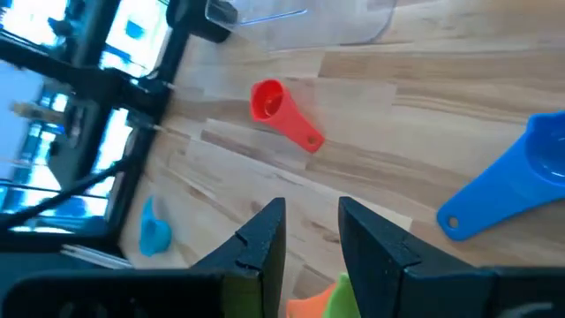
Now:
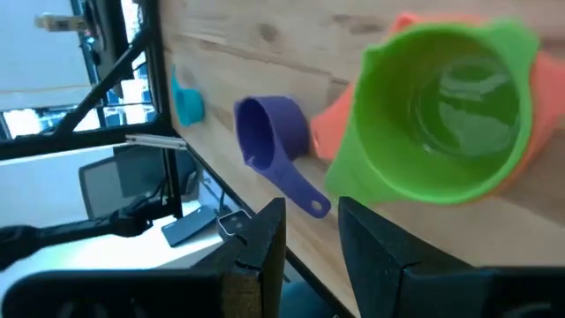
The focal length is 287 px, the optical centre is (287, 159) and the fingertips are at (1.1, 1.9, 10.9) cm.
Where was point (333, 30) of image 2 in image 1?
[310, 230]
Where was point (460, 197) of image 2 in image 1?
out of view
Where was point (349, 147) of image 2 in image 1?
out of view
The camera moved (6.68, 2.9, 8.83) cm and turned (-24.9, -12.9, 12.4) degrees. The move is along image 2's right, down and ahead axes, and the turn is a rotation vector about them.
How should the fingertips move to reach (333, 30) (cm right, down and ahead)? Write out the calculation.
Same point in image 1: (310, 230)
Lens distortion: small
With the camera's turn undone = (310, 230) rotated by (24.9, 12.9, -12.4) degrees = (379, 90)
Parallax in y = 90 - 30 = 60 px
Pixels from centre = 90 - 159 = -69 px
Depth = (focal length × move down - pixels from centre × move ahead) / parallax = (287 × 2.9 - (-69) × 8.83) / 60 = (832.3 - (-609.27)) / 60 = 1441.57 / 60 = 24.0 cm
Right of the camera = (x - centre x) × depth / focal length = (333 - 287) × 24.0 / 287 = 3.8 cm
Down from the camera = (y - centre y) × depth / focal length = (30 - 159) × 24.0 / 287 = -10.8 cm
From the fingertips = (right, down, depth) - fingertips = (3.8, -10.8, 24.0) - (1.1, 1.9, 10.9) = (2.7, -12.7, 13.1) cm
Between the fingers? no
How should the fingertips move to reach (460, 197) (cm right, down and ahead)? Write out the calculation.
Same point in image 1: out of view, so can't triangulate
Depth ≈ 12.6 cm
Right of the camera = (x - centre x) × depth / focal length = (460 - 287) × 12.6 / 287 = 7.6 cm
Down from the camera = (y - centre y) × depth / focal length = (197 - 159) × 12.6 / 287 = 1.7 cm
From the fingertips = (right, down, depth) - fingertips = (7.6, 1.7, 12.6) - (1.1, 1.9, 10.9) = (6.5, -0.2, 1.7) cm
Between the fingers? no
